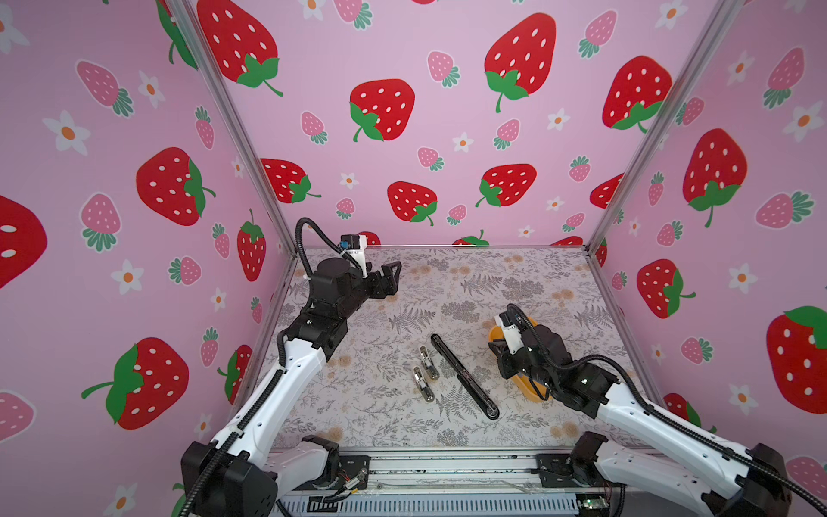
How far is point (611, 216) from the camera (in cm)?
113.4
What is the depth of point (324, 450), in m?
0.641
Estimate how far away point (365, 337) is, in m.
0.993
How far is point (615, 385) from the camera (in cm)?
53.6
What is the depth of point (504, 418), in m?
0.838
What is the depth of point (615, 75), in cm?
81.9
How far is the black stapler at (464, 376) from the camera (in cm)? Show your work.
Endpoints: (432, 335), (495, 418)
True size ≈ 28.5 cm
Size in the image = sqrt((495 - 432)^2 + (418 - 335)^2) = 104 px
Focal length ≈ 310 px
Distance from the camera = focal length * true size / size in the image = 310 * 28.5 / 104 = 85.0 cm
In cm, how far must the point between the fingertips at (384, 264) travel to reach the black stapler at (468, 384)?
40.9
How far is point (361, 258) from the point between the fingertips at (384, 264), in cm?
10.6
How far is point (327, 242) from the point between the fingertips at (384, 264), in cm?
17.7
